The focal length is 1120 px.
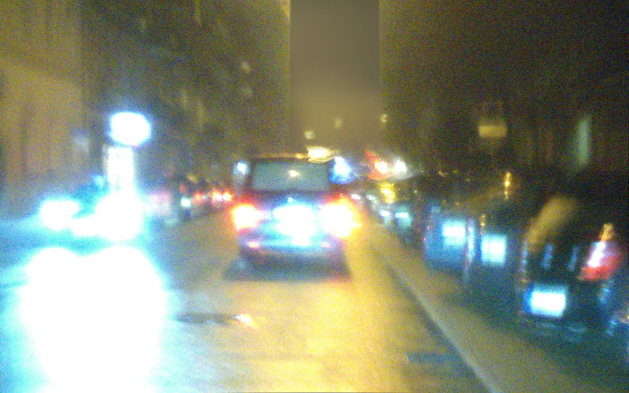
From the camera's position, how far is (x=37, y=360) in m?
9.63

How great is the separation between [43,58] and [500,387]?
26.7 metres

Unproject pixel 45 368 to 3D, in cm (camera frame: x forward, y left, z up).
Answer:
(904, 215, -141)

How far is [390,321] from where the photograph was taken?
12.7 m

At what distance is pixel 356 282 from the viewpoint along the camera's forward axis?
18.9 m

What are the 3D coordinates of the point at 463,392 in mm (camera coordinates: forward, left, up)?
(8419, -1130, -1493)

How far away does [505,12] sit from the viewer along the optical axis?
34.0 metres

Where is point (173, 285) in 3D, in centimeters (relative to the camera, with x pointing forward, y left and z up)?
(1659, 206, -136)

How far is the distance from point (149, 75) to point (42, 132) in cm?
1926

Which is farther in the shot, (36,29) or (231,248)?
(36,29)

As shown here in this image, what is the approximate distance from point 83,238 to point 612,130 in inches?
1047

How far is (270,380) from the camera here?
9025mm

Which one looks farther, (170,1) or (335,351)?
(170,1)

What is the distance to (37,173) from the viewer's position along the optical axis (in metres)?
33.3

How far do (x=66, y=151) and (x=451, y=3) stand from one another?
521 inches

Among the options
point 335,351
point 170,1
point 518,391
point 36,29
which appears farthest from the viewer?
point 170,1

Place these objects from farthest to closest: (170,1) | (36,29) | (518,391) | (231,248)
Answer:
(170,1) → (36,29) → (231,248) → (518,391)

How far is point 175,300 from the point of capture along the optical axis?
1464 cm

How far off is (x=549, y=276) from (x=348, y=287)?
672 cm

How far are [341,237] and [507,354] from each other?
8.71m

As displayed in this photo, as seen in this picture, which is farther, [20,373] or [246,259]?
[246,259]

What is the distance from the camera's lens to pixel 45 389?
831 centimetres

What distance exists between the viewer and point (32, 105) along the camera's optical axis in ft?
105
